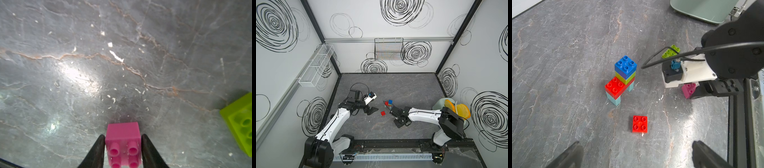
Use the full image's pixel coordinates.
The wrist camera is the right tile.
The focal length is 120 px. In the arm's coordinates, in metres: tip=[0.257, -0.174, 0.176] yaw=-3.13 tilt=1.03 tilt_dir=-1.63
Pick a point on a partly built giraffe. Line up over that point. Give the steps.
Partly built giraffe: pixel (621, 80)
Going straight down, the gripper lands at: (628, 152)
Offset right in the picture: about -0.023 m
Offset up in the picture: about 0.122 m
Picture right, in the arm's axes = (cos(yaw), sin(yaw)) = (cos(-3.13), sin(-3.13)) = (-1.000, -0.012)
Picture up, in the arm's axes = (-sin(yaw), cos(yaw)) = (0.012, -1.000)
Move = offset right * picture right + offset up * picture up = -0.023 * (-1.000, -0.012) + 0.122 * (0.012, -1.000) = (0.024, -0.122) m
New position = tip + move = (0.257, -0.174) + (0.024, -0.122) = (0.281, -0.296) m
Distance to move = sqrt(0.024^2 + (-0.122)^2) = 0.124 m
Lined up before the move (within 0.02 m)? 0.124 >= 0.02, so no
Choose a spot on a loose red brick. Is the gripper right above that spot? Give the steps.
Loose red brick: pixel (639, 124)
Going straight down, the gripper lands at: (628, 152)
Offset right in the picture: about 0.022 m
Offset up in the picture: about 0.049 m
Picture right, in the arm's axes = (cos(yaw), sin(yaw)) = (cos(-3.13), sin(-3.13)) = (-1.000, -0.012)
Picture up, in the arm's axes = (-sin(yaw), cos(yaw)) = (0.012, -1.000)
Move = offset right * picture right + offset up * picture up = 0.022 * (-1.000, -0.012) + 0.049 * (0.012, -1.000) = (-0.021, -0.049) m
New position = tip + move = (0.257, -0.174) + (-0.021, -0.049) = (0.236, -0.223) m
Distance to move = sqrt((-0.021)^2 + (-0.049)^2) = 0.053 m
Lined up (within 0.02 m)? 0.053 >= 0.02, so no
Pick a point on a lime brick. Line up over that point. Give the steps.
Lime brick: pixel (670, 51)
Going straight down, the gripper lands at: (628, 152)
Offset right in the picture: about 0.124 m
Offset up in the picture: about 0.259 m
Picture right, in the arm's axes = (cos(yaw), sin(yaw)) = (cos(-3.13), sin(-3.13)) = (-1.000, -0.012)
Picture up, in the arm's axes = (-sin(yaw), cos(yaw)) = (0.012, -1.000)
Move = offset right * picture right + offset up * picture up = 0.124 * (-1.000, -0.012) + 0.259 * (0.012, -1.000) = (-0.121, -0.260) m
New position = tip + move = (0.257, -0.174) + (-0.121, -0.260) = (0.136, -0.434) m
Distance to move = sqrt((-0.121)^2 + (-0.260)^2) = 0.287 m
Lined up before the move (within 0.02 m)? 0.287 >= 0.02, so no
